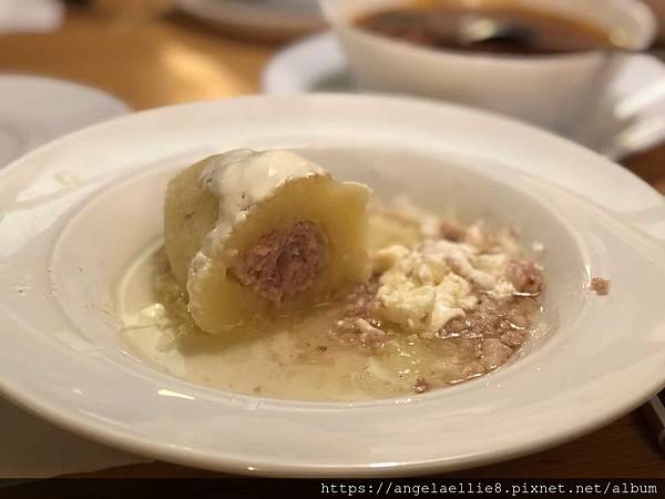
How far is the potato dumpling at (263, 236) from me, looking through this camera? Answer in centimetres. Digits only.
Answer: 41.1
Not the pixel distance, the real one: how far is the potato dumpling at (263, 236) from the meat filling at (284, 262)? Answer in centimetres. Digits only.
Answer: 1.7
How far is the spot at (9, 328) away from the spot at (324, 273)? Answer in centimetres. Digits only.
Answer: 12.4
I want to know how far the meat filling at (284, 262) is from the camera. Answer in centimetres. Digits only.
Answer: 42.4
What depth does the camera see the spot at (324, 273) at? Answer in centimetres. Digits only.
Answer: 43.7
